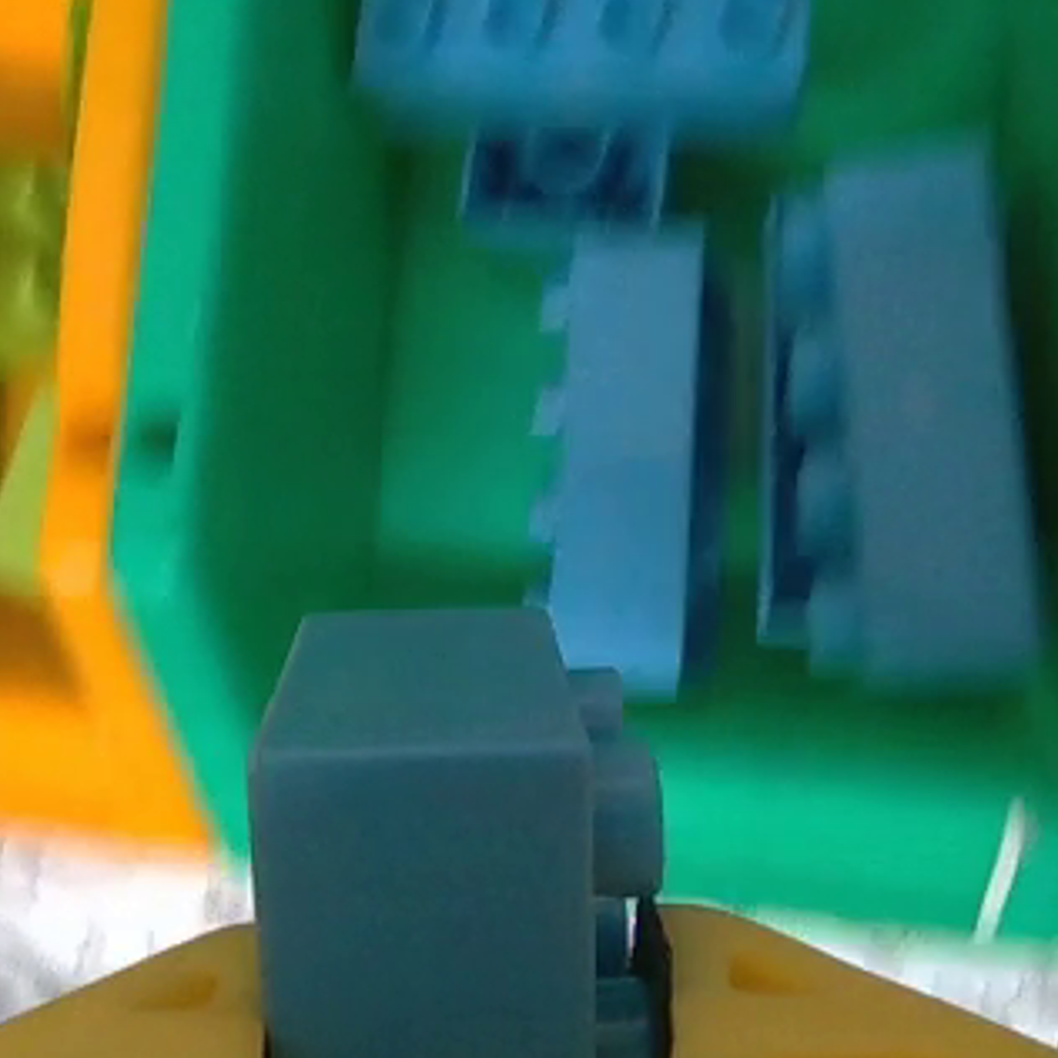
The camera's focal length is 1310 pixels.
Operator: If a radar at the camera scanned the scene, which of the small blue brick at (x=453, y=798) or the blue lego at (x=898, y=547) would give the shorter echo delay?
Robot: The small blue brick.
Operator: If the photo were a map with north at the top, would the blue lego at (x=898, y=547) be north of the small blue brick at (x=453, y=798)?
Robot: Yes.
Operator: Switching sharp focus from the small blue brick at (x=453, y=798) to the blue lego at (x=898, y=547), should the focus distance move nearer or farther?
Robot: Farther.
